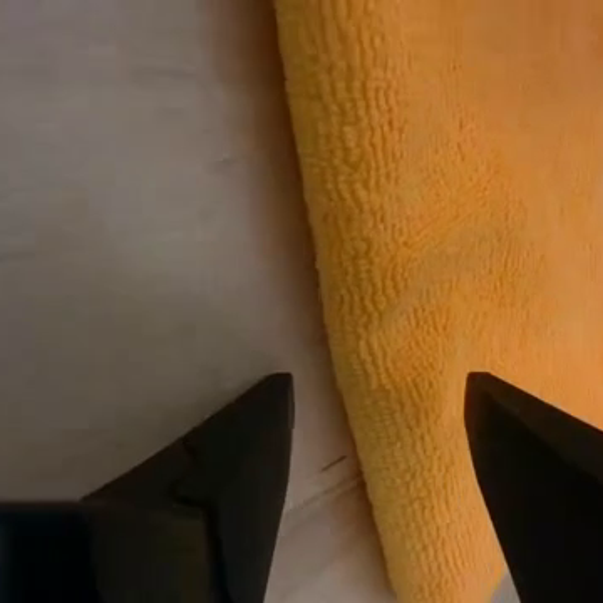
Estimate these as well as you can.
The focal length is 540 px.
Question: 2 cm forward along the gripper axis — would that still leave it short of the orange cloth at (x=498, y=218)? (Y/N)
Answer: Y

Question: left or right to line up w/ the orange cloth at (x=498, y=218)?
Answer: right

